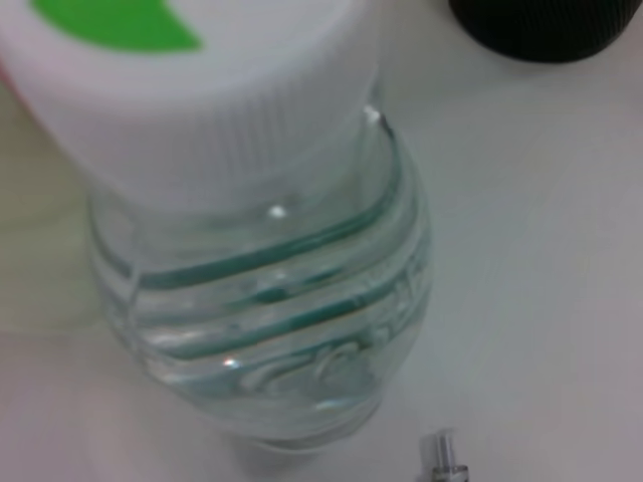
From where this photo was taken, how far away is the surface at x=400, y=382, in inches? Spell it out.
Eight inches.
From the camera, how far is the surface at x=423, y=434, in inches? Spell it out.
Eight inches.
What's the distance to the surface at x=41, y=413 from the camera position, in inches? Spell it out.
Eight inches.
